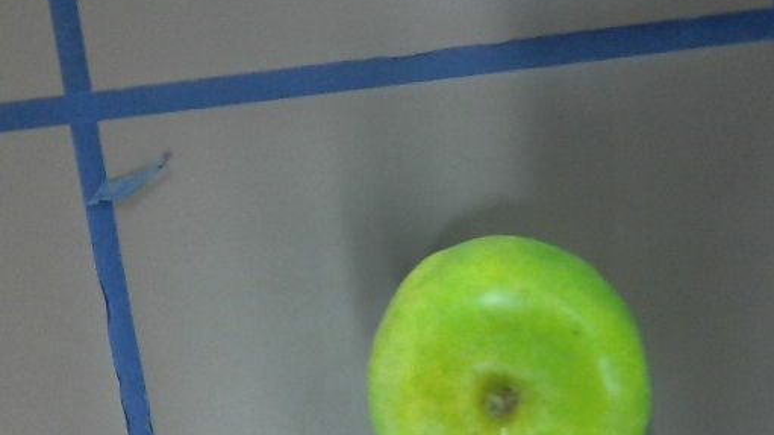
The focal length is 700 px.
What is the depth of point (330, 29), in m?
0.213
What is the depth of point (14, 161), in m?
0.222
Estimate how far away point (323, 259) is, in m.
0.219
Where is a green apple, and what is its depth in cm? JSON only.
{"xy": [509, 384], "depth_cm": 17.6}
